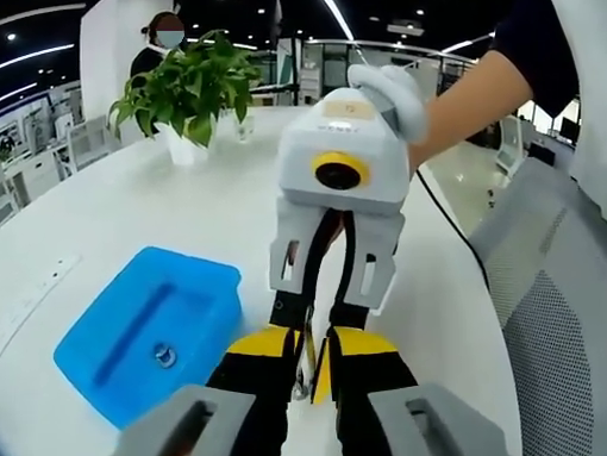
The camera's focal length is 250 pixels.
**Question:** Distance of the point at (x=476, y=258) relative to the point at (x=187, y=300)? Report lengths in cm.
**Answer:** Approximately 36.7 cm.

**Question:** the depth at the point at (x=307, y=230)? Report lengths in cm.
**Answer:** Approximately 16.4 cm.

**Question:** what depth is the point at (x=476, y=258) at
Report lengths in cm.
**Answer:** Approximately 28.7 cm.

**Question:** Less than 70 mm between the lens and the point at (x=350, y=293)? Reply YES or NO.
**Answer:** NO.

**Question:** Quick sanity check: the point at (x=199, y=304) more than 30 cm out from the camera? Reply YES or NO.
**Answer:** NO.

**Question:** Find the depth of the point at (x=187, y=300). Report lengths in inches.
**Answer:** Approximately 9.5 in.

